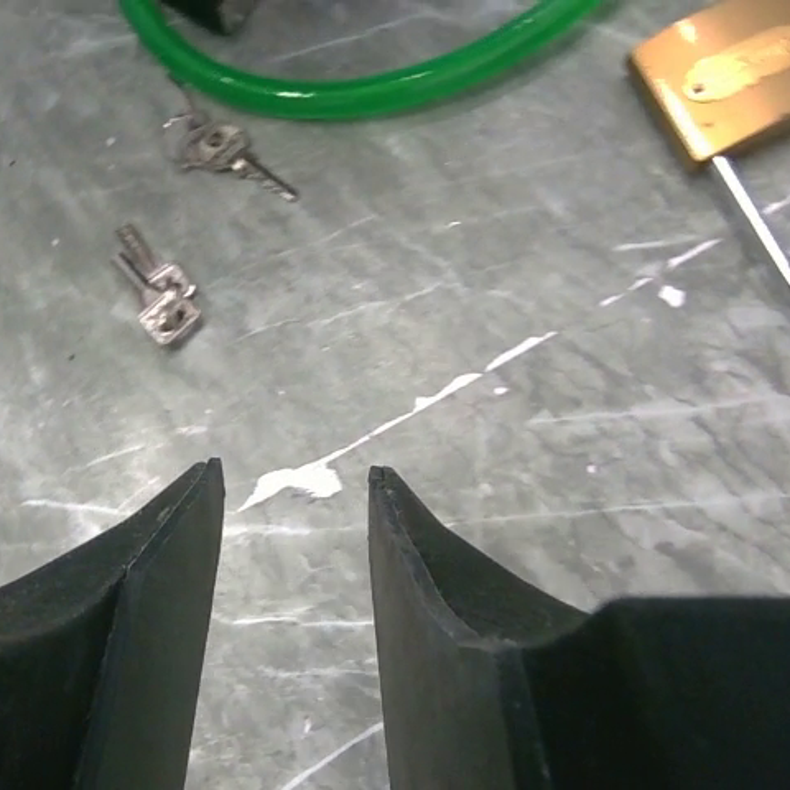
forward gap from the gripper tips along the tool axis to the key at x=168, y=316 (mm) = 101
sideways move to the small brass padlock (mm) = right 139
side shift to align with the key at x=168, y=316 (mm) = left 48
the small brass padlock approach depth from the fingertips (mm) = 136
